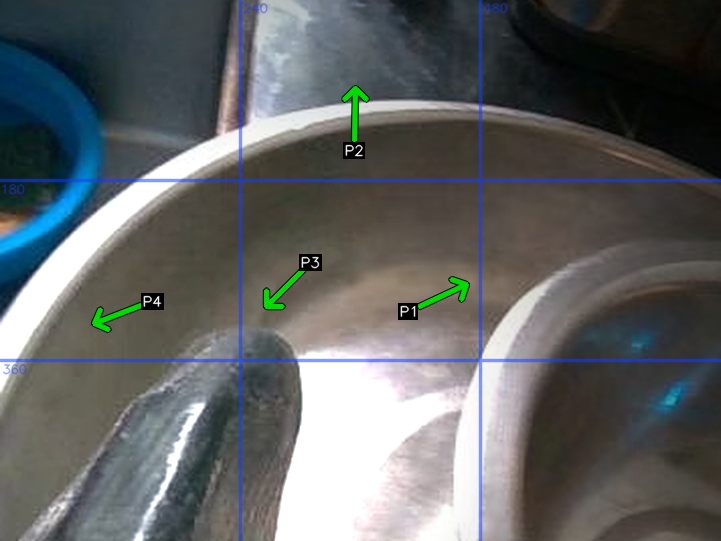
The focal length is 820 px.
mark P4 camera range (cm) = 12.2
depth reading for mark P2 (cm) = 23.0
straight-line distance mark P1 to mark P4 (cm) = 8.0
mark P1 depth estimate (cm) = 17.2
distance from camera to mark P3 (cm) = 15.0
